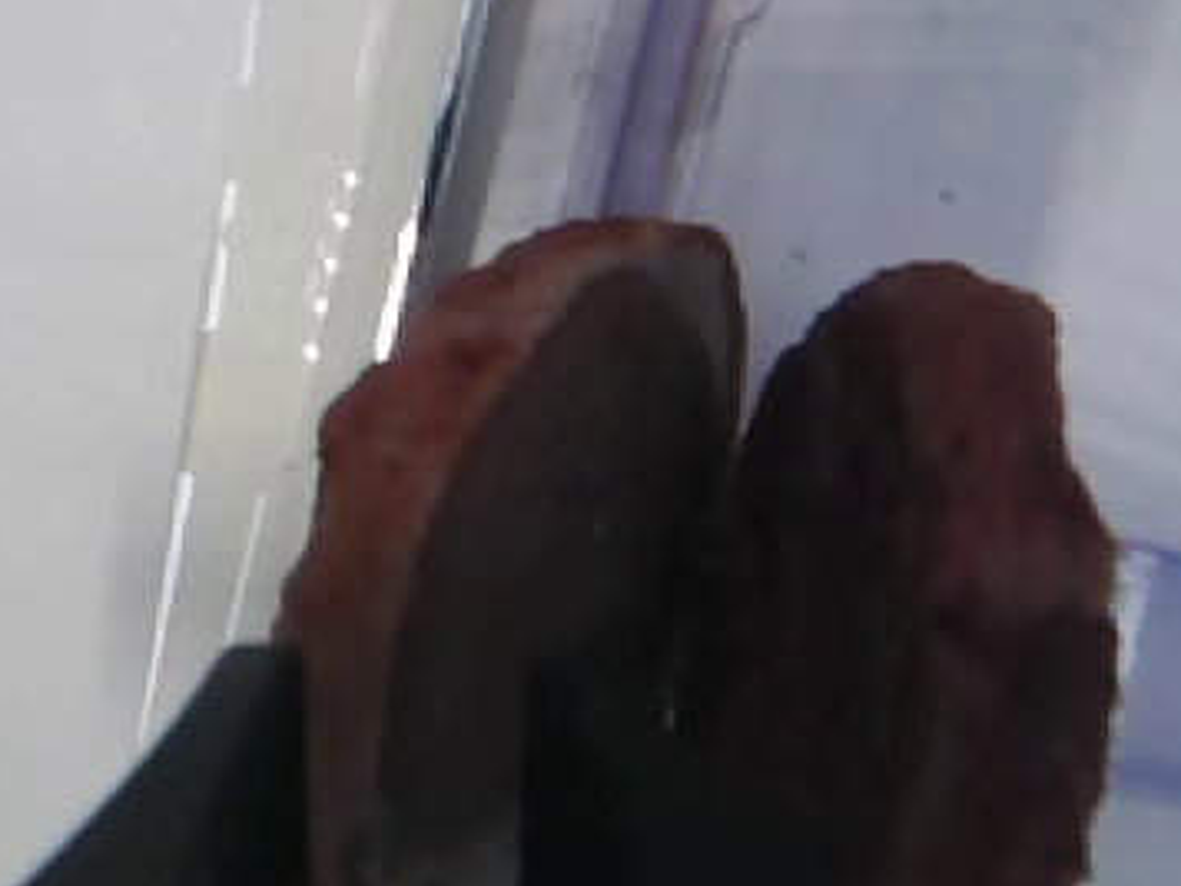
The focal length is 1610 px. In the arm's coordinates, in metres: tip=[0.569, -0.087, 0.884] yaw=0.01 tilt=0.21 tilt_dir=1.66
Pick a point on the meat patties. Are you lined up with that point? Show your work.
Meat patties: at (515, 608)
Where the gripper would land: (413, 711)
Error right in the image: about 0.009 m
Error up in the image: about 0.004 m
Image right, in the arm's axes = (cos(yaw), sin(yaw)) = (cos(0.01), sin(0.01)) = (1.000, 0.010)
Image up, in the arm's axes = (-sin(yaw), cos(yaw)) = (-0.010, 1.000)
Move = error right * image right + error up * image up = 0.009 * (1.000, 0.010) + 0.004 * (-0.010, 1.000) = (0.009, 0.004) m
New position = tip + move = (0.569, -0.087) + (0.009, 0.004) = (0.578, -0.083) m
Distance to move = sqrt(0.009^2 + 0.004^2) = 0.010 m
Lined up (within 0.02 m)? 0.010 < 0.02, so yes
